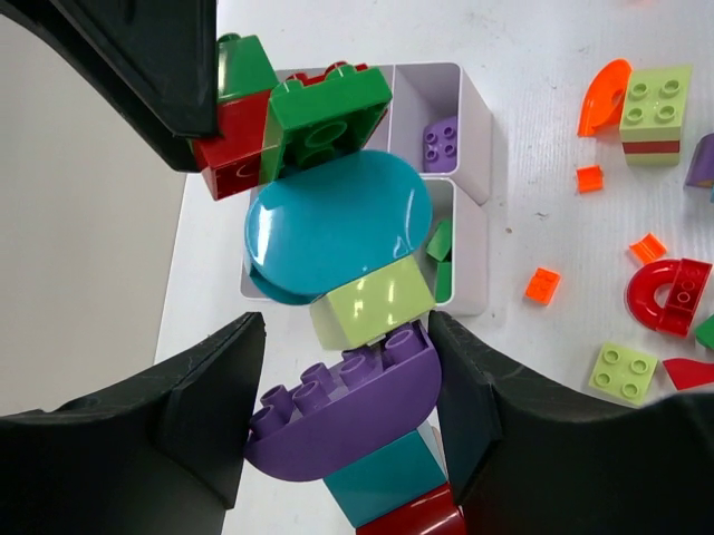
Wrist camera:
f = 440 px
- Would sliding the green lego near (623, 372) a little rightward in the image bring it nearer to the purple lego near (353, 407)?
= no
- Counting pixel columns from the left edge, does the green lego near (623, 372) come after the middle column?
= yes
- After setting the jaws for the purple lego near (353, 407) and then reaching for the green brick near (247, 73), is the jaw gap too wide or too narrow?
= too wide
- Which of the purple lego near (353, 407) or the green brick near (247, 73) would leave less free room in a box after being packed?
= the purple lego
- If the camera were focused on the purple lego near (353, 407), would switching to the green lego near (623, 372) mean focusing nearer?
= no
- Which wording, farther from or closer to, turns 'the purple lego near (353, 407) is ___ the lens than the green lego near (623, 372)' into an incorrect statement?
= farther from
